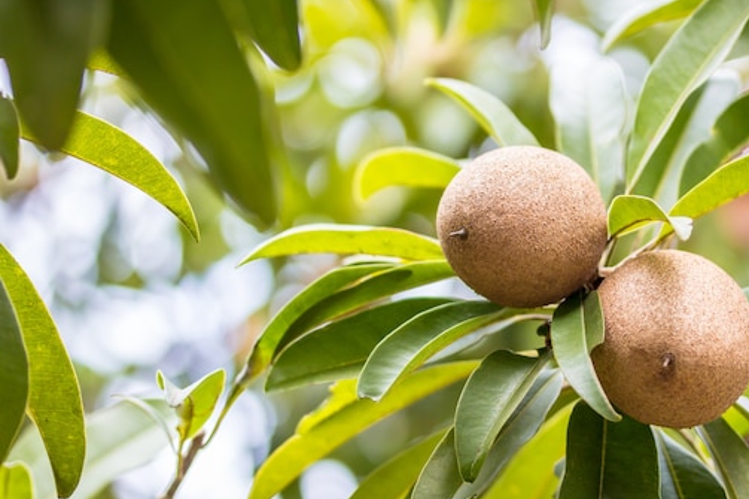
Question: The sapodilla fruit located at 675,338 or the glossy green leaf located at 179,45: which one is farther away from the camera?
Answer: The sapodilla fruit sits farther back.

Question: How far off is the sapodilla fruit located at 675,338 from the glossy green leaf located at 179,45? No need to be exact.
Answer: About 21 cm, straight-line.

